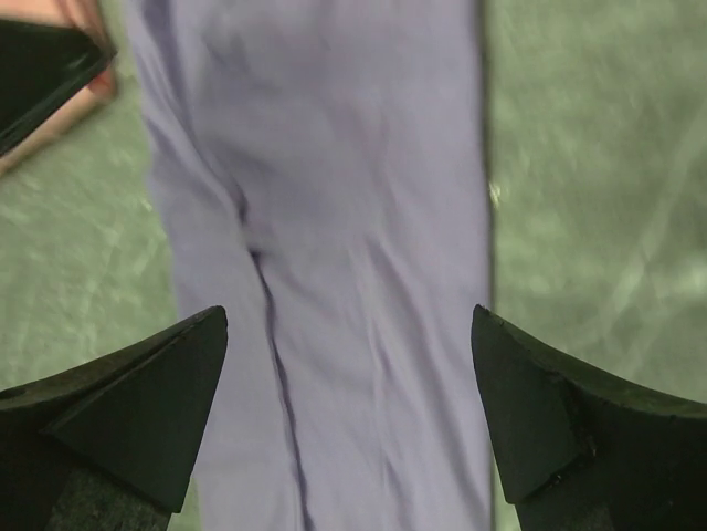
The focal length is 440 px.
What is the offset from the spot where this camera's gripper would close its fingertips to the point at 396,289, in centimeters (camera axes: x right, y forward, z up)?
(2.8, 14.0, 0.1)

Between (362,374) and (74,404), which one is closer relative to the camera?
(74,404)

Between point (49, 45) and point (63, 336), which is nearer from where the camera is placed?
point (49, 45)

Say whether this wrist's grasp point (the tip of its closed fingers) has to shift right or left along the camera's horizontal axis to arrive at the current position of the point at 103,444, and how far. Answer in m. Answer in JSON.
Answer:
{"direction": "left", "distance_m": 0.042}

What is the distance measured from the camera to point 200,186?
0.36 meters

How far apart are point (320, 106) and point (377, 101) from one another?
4.3 cm

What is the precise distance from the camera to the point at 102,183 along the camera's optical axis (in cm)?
41.5

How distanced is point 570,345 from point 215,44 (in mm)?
331

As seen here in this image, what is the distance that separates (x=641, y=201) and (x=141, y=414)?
0.796 ft

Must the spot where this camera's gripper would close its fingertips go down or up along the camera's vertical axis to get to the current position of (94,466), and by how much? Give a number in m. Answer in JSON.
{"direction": "down", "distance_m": 0.017}

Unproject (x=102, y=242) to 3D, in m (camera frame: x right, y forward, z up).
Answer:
(-0.257, 0.425, 0.020)

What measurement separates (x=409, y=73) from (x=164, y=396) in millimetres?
239

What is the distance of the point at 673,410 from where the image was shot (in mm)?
62

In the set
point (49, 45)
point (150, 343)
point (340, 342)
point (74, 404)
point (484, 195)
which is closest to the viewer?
point (74, 404)

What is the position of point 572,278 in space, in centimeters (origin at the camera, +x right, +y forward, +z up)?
(11.8, 24.3, -0.8)

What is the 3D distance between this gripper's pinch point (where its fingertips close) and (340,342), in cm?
16.7

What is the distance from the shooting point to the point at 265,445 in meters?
0.35

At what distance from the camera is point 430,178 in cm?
27.3

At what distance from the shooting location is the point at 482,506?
27.9 centimetres

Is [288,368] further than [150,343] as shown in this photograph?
Yes

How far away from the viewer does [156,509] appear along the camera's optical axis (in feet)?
0.32

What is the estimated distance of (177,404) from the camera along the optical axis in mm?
109

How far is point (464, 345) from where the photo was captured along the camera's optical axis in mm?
272

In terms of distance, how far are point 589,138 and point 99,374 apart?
0.24 m

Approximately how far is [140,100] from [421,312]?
0.31 metres

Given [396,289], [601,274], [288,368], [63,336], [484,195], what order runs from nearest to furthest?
1. [601,274]
2. [484,195]
3. [396,289]
4. [288,368]
5. [63,336]

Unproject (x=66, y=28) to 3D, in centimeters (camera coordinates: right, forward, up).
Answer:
(-11.1, 16.1, 8.8)
